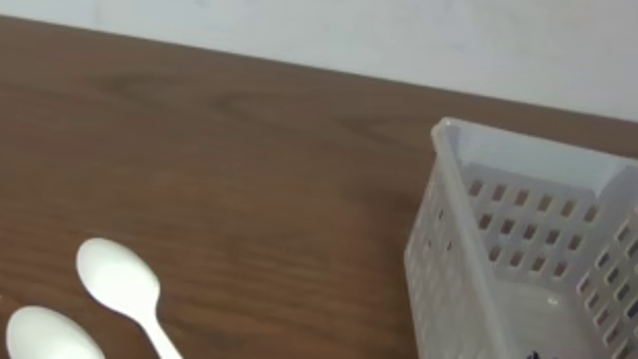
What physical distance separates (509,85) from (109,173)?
1.378 ft

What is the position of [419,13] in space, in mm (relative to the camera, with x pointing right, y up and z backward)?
(87, 149, -617)

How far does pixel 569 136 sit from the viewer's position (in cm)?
65.2

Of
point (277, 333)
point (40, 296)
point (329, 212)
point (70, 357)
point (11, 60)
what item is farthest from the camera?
point (11, 60)

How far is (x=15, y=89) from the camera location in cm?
46.2

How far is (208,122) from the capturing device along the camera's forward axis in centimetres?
49.7

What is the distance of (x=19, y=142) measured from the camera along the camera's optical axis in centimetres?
40.8

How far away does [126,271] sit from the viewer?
1.110 feet

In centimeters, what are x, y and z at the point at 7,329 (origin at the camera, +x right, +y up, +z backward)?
(-14.3, -6.9, -28.9)

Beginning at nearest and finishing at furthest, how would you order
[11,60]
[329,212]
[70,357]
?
[70,357] → [329,212] → [11,60]

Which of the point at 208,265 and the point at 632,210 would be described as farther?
the point at 632,210

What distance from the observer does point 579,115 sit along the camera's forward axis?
704 millimetres

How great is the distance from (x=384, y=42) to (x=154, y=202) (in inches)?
12.33

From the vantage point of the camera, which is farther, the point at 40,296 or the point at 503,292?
the point at 503,292

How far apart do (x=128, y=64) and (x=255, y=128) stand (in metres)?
0.129

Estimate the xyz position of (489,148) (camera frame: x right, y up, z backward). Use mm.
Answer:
(90, 17, -382)

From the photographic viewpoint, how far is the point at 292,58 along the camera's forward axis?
62.4cm

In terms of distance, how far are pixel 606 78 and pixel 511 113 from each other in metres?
0.105

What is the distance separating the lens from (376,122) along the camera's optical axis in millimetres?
571

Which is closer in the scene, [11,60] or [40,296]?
[40,296]

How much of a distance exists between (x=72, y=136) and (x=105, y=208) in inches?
3.16

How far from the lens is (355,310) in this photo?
37.1cm

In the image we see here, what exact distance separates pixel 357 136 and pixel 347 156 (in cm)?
3.9
